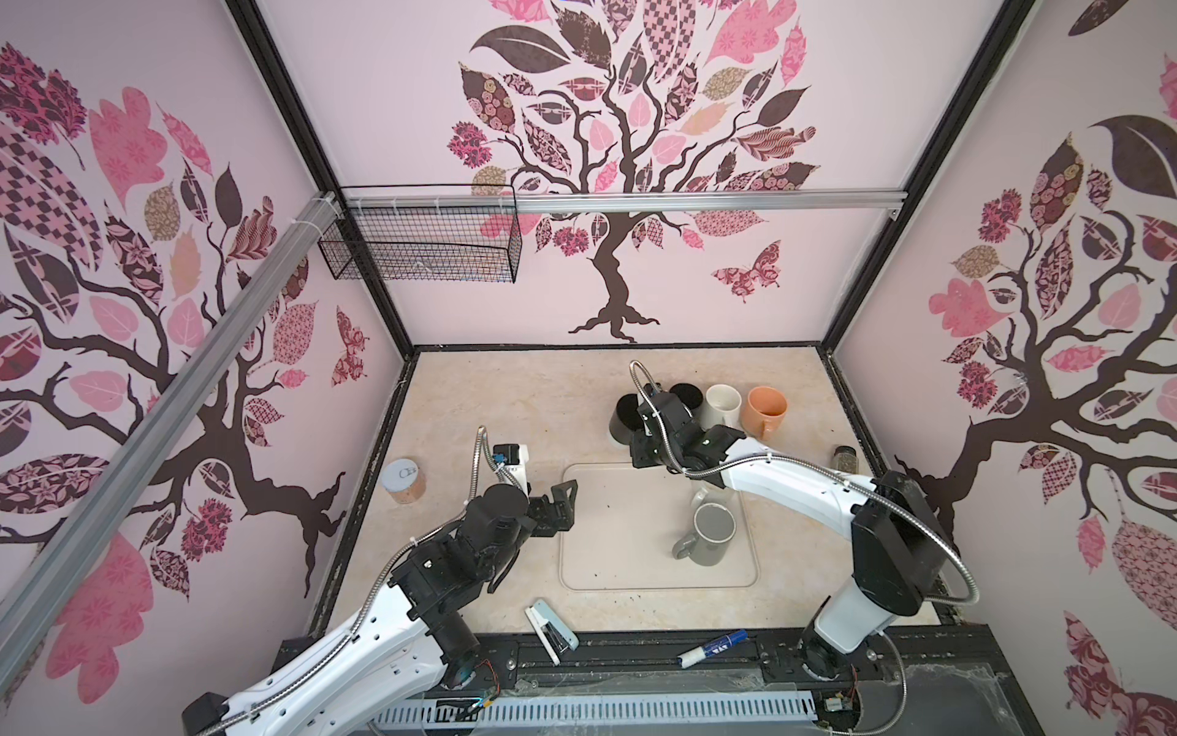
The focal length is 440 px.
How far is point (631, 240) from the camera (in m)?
1.06
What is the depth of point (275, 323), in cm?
77.2
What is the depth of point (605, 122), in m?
0.84
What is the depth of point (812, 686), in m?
0.73
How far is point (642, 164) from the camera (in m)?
0.91
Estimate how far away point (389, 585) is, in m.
0.50
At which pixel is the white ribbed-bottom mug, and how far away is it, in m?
(722, 405), 1.077 m
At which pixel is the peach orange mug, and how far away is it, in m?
(764, 416), 0.986 m
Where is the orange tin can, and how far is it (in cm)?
(403, 479), 91.9 cm
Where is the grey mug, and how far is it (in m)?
(715, 525), 0.793 m
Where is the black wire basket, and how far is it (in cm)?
(373, 231), 96.5 cm
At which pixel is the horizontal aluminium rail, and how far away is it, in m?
(661, 201), 0.954 m
